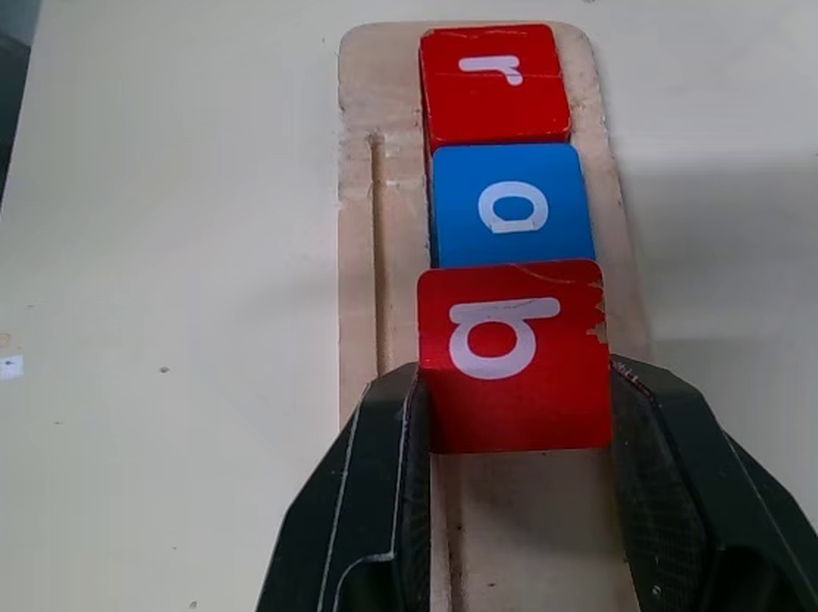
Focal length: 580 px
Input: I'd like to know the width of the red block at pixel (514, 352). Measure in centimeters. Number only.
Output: 3.1
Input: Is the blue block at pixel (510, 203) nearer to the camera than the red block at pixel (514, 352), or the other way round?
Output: red block
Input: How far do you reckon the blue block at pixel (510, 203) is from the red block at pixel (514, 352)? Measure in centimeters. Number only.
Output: 4.2
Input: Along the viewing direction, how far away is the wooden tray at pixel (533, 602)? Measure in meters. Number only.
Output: 0.104
